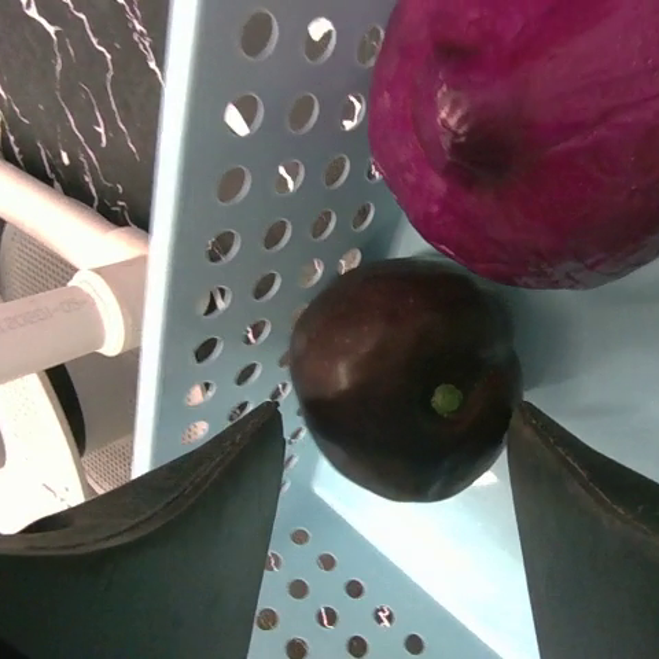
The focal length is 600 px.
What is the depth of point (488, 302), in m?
0.141
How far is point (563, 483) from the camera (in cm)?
9.6
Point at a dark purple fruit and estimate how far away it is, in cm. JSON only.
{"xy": [407, 371], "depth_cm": 13.0}
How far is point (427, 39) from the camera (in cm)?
10.3
